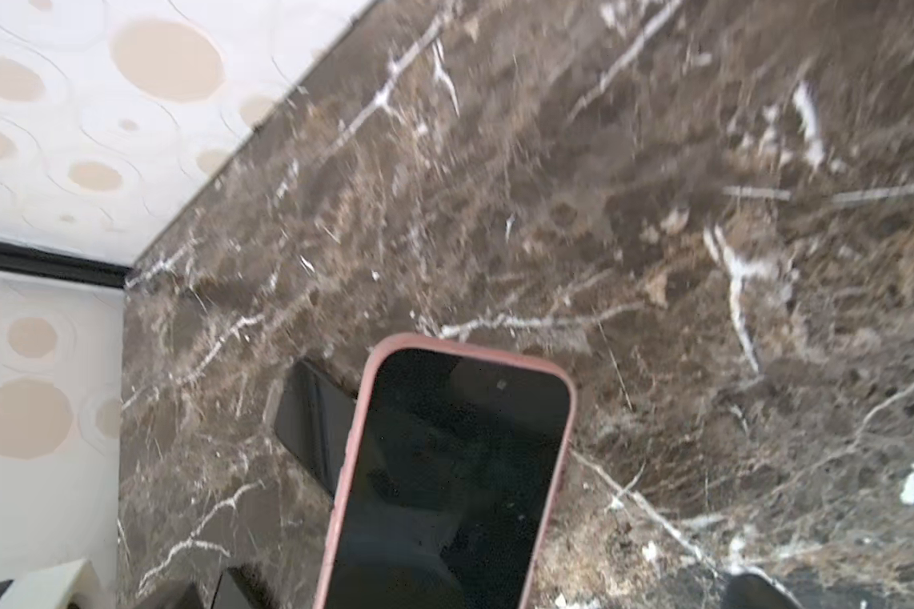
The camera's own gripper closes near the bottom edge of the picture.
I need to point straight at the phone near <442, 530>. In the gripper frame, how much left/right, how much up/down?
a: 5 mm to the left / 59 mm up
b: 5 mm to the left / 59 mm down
b

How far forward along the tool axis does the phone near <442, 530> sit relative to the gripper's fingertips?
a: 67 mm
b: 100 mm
a

